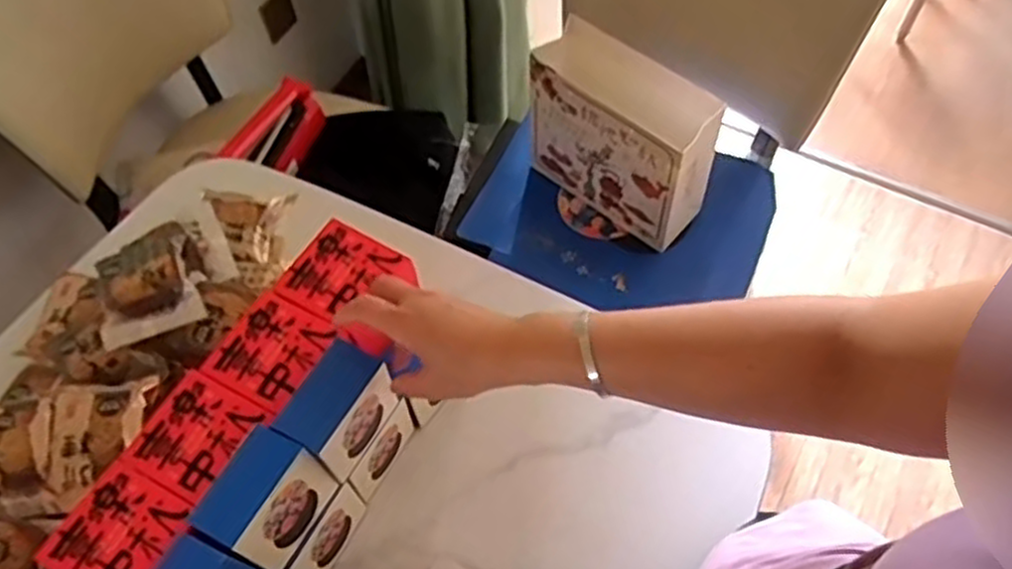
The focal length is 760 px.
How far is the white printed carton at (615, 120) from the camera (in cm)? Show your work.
Edge pixels: (531, 79), (708, 183)
True span: about 29.9 cm
Apparent span = sqrt((708 - 531)^2 + (183 - 79)^2) = 205 px
Depth = focal length * true span / apparent span = 760 * 29.9 / 205 = 110.8 cm
